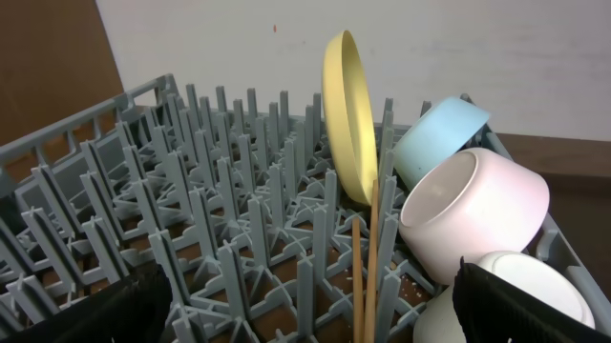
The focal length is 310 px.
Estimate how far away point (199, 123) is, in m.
0.481
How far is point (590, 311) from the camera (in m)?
0.160
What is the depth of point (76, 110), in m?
0.558
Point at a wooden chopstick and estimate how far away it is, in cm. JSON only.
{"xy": [357, 261], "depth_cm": 25.7}
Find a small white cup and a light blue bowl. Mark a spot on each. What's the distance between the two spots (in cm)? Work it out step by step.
Small white cup: at (474, 211), depth ~ 20.9 cm
Light blue bowl: at (452, 120), depth ~ 30.5 cm
Difference in the image plane ~ 8.3 cm
Depth difference = 30.5 - 20.9 = 9.6 cm
Straight-line distance = sqrt(difference in the image plane**2 + depth difference**2) = sqrt(8.3**2 + 9.6**2) = 12.7 cm
